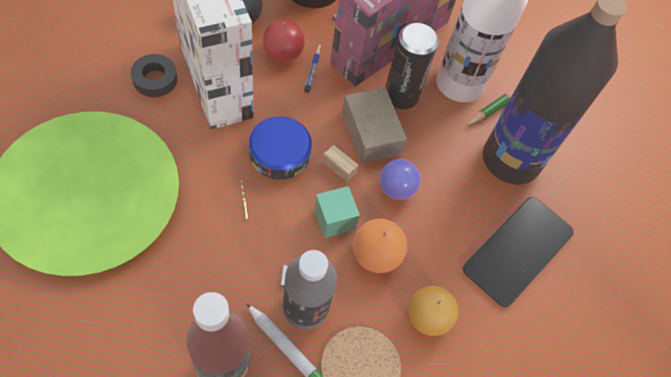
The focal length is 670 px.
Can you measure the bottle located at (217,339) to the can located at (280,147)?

The Euclidean distance from the bottle located at (217,339) to the can located at (280,147) measures 342 mm.

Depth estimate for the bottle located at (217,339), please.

The distance from the camera to the bottle located at (217,339) is 608 mm.

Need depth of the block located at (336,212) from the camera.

The photo places the block located at (336,212) at a depth of 843 mm.

